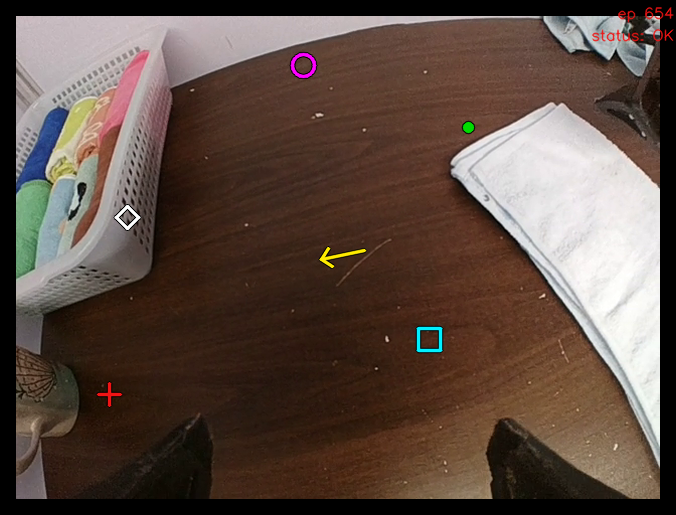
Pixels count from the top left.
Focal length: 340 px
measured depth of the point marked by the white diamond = 22.2 centimeters.
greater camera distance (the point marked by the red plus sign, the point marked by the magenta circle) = The point marked by the magenta circle.
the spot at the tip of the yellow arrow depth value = 26.0 centimeters.
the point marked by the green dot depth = 29.9 centimeters.
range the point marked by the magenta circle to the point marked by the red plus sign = 42.3 centimeters.
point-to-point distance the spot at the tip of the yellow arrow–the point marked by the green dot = 19.5 centimeters.
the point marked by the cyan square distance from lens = 22.4 centimeters.
